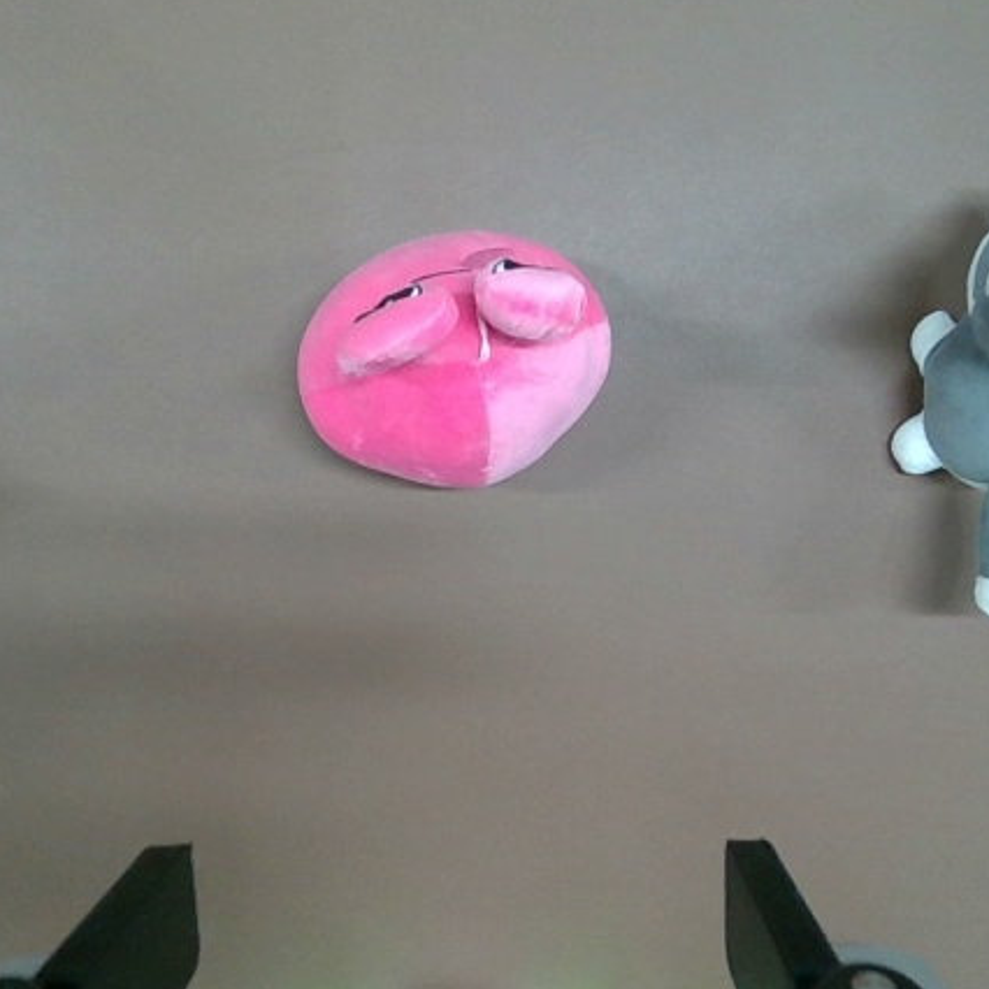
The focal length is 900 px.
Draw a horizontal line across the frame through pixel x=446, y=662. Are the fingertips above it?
No.
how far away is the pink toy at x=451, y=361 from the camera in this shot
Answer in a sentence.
From the look of it, the pink toy at x=451, y=361 is 46.5cm from the camera.
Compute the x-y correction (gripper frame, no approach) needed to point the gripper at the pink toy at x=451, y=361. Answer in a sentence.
The in-plane displacement from the gripper axis to the pink toy at x=451, y=361 amounts to 2.2cm left and 11.0cm up.
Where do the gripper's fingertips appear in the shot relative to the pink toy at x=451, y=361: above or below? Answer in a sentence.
The gripper's fingertips appear below the pink toy at x=451, y=361 in the shot.
